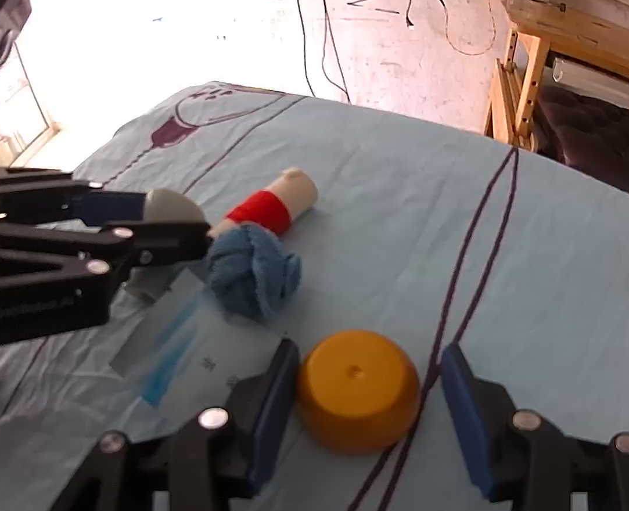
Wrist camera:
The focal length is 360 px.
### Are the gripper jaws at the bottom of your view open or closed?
Open

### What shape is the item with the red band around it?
It is roughly a cylinder.

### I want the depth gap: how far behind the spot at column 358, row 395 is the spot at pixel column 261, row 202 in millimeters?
62 millimeters

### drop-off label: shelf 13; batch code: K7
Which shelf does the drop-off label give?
Shelf 13

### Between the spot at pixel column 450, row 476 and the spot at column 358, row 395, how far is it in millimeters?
44 millimeters

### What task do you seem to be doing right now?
I seem to be lining up my gripper to grasp a round orange object.

